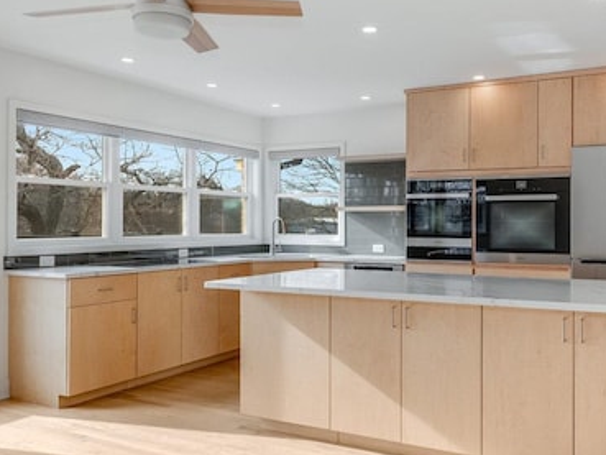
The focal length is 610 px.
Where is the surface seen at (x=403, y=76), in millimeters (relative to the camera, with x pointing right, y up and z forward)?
(813, 1222, 4863)

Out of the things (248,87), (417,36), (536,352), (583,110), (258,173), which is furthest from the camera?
(258,173)

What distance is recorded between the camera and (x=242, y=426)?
12.3ft

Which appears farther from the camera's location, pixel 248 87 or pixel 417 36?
pixel 248 87

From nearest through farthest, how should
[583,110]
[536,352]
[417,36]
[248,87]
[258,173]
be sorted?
[536,352], [417,36], [583,110], [248,87], [258,173]

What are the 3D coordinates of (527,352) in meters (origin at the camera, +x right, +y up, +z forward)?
(1.06, -0.58, 2.82)

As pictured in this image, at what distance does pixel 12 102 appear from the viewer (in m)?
4.43

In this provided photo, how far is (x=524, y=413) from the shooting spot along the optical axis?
9.26 ft

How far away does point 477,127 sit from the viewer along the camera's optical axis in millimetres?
4956

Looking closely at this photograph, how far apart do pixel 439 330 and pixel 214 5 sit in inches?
73.1

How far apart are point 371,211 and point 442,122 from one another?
128 centimetres

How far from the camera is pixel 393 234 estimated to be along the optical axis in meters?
6.07

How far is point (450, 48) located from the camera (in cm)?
403

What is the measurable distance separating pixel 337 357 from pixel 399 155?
2.95m

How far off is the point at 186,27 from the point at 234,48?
1.43m

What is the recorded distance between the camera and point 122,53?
172 inches

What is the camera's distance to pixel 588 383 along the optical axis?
2.67 metres

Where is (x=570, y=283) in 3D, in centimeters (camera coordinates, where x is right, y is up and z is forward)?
(146, -31, 326)

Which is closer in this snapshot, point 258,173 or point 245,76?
point 245,76

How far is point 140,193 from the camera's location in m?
5.58

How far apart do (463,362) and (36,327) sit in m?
2.92

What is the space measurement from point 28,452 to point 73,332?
36.9 inches

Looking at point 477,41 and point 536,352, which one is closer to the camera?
point 536,352
